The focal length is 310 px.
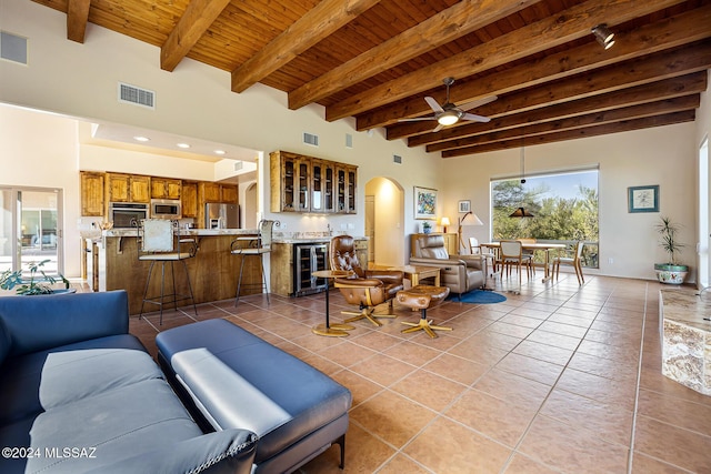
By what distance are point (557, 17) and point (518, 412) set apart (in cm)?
377

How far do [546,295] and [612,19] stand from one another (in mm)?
3704

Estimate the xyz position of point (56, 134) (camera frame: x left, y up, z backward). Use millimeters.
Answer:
(6219, 2123, -6402)

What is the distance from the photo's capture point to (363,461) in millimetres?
1488

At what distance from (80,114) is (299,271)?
327 cm

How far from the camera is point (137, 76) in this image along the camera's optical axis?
3.81m

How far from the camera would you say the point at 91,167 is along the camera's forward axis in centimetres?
654

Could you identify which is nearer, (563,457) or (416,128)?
(563,457)

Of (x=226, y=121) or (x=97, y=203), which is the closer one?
(x=226, y=121)

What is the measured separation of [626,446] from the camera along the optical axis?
5.16 feet

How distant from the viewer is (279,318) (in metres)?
3.81

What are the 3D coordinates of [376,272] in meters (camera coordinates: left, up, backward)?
(-0.27, -0.47, -4.05)

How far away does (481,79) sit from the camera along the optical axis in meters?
4.68

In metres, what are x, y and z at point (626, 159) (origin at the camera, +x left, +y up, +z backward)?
(-5.76, 1.66, -6.56)

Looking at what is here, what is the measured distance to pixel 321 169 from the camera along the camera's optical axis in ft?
18.6

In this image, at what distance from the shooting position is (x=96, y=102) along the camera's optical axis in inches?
140

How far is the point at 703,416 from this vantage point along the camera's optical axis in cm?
183

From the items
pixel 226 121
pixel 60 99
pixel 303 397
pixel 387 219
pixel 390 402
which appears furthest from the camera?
pixel 387 219

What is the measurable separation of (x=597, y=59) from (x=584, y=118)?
2.76 meters

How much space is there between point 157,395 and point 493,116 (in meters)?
6.03

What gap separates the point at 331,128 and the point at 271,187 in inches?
72.4

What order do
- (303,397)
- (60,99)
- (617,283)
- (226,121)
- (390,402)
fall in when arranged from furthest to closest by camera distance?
(617,283) > (226,121) > (60,99) > (390,402) > (303,397)

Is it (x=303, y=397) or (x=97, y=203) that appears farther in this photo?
(x=97, y=203)
